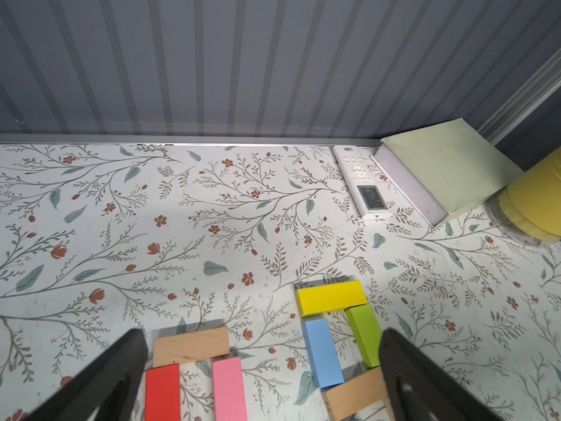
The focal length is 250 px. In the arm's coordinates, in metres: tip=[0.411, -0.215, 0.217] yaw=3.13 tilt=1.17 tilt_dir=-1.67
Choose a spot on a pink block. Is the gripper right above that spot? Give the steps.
Pink block: at (229, 389)
Spot straight below the gripper: (222, 386)
Offset right in the image ~ 0.006 m
Offset up in the image ~ -0.002 m
Image right, in the arm's axes = (cos(yaw), sin(yaw)) = (cos(3.13), sin(3.13)) = (-1.000, 0.012)
Image up, in the arm's axes = (-sin(yaw), cos(yaw)) = (-0.012, -1.000)
Move = offset right * image right + offset up * image up = 0.006 * (-1.000, 0.012) + (-0.002) * (-0.012, -1.000) = (-0.006, 0.002) m
Target = tip + move = (0.411, -0.215) + (-0.006, 0.002) = (0.405, -0.213) m
Length of the move = sqrt((-0.006)**2 + 0.002**2) = 0.006 m
Lined up (within 0.02 m)? 0.006 < 0.02, so yes
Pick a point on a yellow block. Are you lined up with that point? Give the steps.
Yellow block: at (335, 296)
Spot straight below the gripper: (222, 386)
Offset right in the image ~ 0.134 m
Offset up in the image ~ 0.088 m
Image right, in the arm's axes = (cos(yaw), sin(yaw)) = (cos(3.13), sin(3.13)) = (-1.000, 0.012)
Image up, in the arm's axes = (-sin(yaw), cos(yaw)) = (-0.012, -1.000)
Move = offset right * image right + offset up * image up = 0.134 * (-1.000, 0.012) + 0.088 * (-0.012, -1.000) = (-0.135, -0.086) m
Target = tip + move = (0.411, -0.215) + (-0.135, -0.086) = (0.276, -0.301) m
Length of the move = sqrt((-0.135)**2 + (-0.086)**2) = 0.160 m
Lined up (within 0.02 m)? 0.160 >= 0.02, so no
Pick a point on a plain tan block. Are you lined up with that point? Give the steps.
Plain tan block: at (192, 346)
Spot straight below the gripper: (222, 386)
Offset right in the image ~ -0.033 m
Offset up in the image ~ 0.031 m
Image right, in the arm's axes = (cos(yaw), sin(yaw)) = (cos(3.13), sin(3.13)) = (-1.000, 0.012)
Image up, in the arm's axes = (-sin(yaw), cos(yaw)) = (-0.012, -1.000)
Move = offset right * image right + offset up * image up = -0.033 * (-1.000, 0.012) + 0.031 * (-0.012, -1.000) = (0.033, -0.031) m
Target = tip + move = (0.411, -0.215) + (0.033, -0.031) = (0.444, -0.246) m
Length of the move = sqrt(0.033**2 + (-0.031)**2) = 0.045 m
Lined up (within 0.02 m)? 0.045 >= 0.02, so no
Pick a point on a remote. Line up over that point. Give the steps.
Remote: at (369, 204)
Spot straight below the gripper: (222, 386)
Offset right in the image ~ 0.220 m
Offset up in the image ~ 0.233 m
Image right, in the arm's axes = (cos(yaw), sin(yaw)) = (cos(3.13), sin(3.13)) = (-1.000, 0.012)
Image up, in the arm's axes = (-sin(yaw), cos(yaw)) = (-0.012, -1.000)
Move = offset right * image right + offset up * image up = 0.220 * (-1.000, 0.012) + 0.233 * (-0.012, -1.000) = (-0.223, -0.230) m
Target = tip + move = (0.411, -0.215) + (-0.223, -0.230) = (0.188, -0.445) m
Length of the move = sqrt((-0.223)**2 + (-0.230)**2) = 0.320 m
Lined up to begin with (within 0.02 m)? 0.320 >= 0.02, so no
